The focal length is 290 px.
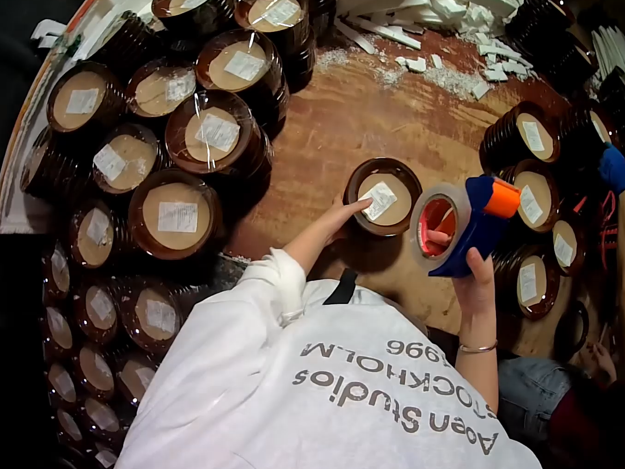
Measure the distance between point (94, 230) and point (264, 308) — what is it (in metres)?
0.43

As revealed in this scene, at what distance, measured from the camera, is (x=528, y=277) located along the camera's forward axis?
0.45 meters

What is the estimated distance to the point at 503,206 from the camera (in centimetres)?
25.6

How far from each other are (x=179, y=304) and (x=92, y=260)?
0.23 meters

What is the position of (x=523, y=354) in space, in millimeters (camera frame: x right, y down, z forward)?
(622, 327, 597)

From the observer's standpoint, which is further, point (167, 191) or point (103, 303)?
point (103, 303)

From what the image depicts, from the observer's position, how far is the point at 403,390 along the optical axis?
0.699 ft

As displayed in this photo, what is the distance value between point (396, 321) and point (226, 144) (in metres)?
0.37

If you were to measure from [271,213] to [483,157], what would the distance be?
55.0 cm

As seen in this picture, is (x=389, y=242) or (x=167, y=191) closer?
(x=167, y=191)

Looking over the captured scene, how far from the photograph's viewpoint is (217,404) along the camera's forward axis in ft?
0.56

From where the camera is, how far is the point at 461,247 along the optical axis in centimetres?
29.1

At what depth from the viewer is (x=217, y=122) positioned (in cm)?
43.6

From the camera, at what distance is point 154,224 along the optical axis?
425mm

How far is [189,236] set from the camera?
1.424 feet

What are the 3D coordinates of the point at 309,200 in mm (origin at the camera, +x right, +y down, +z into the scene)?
(-6, -77, 637)

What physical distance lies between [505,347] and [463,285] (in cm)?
47.9

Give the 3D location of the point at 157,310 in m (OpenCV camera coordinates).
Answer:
(-0.282, 0.138, 0.451)

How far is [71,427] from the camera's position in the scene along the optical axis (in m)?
0.42

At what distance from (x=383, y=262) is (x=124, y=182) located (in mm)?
560
